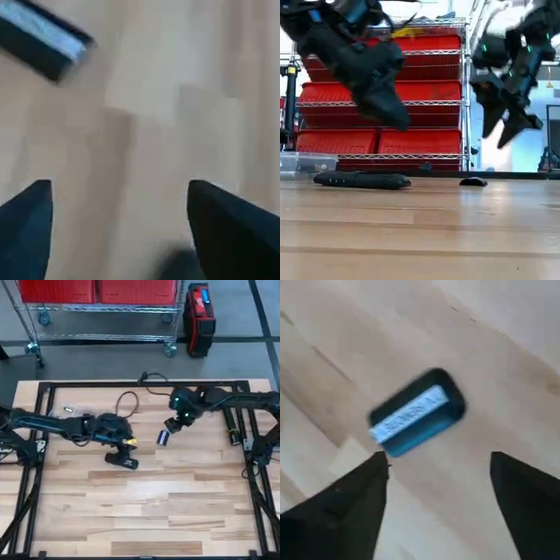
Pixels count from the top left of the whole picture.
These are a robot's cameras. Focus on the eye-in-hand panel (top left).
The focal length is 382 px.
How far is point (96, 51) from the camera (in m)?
0.250
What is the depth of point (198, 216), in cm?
9.7
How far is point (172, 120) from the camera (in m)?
0.235
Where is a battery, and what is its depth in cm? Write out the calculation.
Location: (33, 34)
Edge pixels: (15, 57), (46, 10)
Apparent size = sqrt((46 - 15)**2 + (57 - 10)**2) = 56 px
Real size ~ 3.7 cm
Depth = focal length * real size / apparent size = 382 * 3.7 / 56 = 25.2 cm
